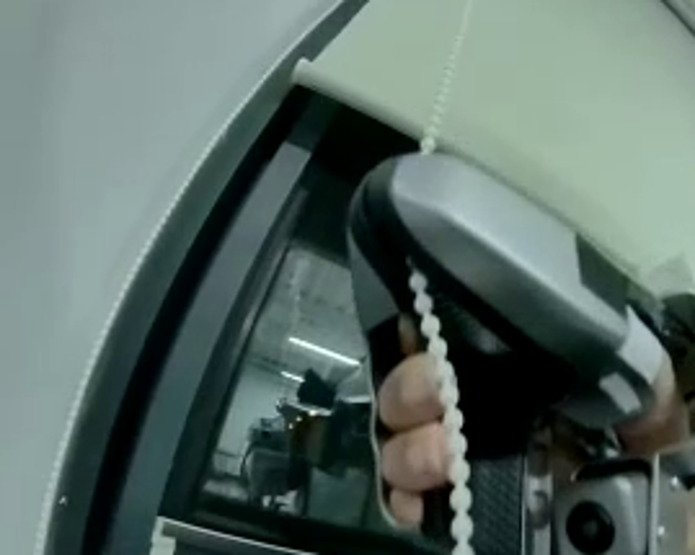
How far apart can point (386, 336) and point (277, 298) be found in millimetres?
213

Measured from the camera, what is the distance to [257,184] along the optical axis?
31.9cm

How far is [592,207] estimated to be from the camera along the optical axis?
14.29 inches

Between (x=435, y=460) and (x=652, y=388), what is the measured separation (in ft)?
0.242

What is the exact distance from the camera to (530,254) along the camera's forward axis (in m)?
0.087

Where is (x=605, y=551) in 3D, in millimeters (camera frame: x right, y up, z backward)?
(73, -79, -78)

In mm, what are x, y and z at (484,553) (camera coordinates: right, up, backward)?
(42, -93, -104)

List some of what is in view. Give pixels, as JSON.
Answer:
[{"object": "bead chain", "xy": [456, 465]}]

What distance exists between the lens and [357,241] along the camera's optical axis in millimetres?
105

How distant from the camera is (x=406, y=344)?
113mm

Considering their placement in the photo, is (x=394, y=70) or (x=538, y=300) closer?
(x=538, y=300)

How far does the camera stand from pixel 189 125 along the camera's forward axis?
33.9 cm

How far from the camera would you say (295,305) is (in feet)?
1.051

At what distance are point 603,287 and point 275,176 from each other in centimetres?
27.7

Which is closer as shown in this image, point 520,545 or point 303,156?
point 520,545

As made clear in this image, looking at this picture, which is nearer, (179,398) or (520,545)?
(520,545)

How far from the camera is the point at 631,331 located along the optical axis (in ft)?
0.295

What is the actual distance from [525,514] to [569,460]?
0.030 metres
